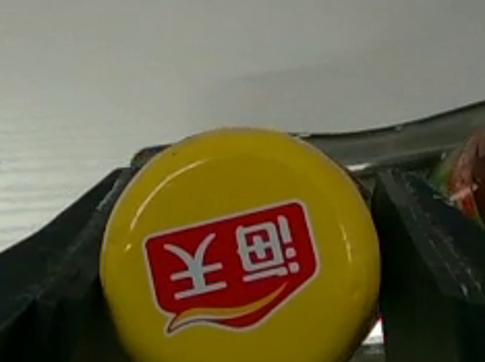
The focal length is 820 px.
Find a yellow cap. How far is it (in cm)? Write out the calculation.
Pixel: (241, 265)
Opposite edges: (110, 311), (372, 224)
Apparent span = √((372 - 110)² + (311 - 224)²) = 276 px
Physical span ≈ 3.3 cm
Distance = focal length · physical span / apparent span = 820 · 3.3 / 276 = 9.8 cm
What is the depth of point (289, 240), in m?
0.096
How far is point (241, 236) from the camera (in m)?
0.096
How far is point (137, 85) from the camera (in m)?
0.318
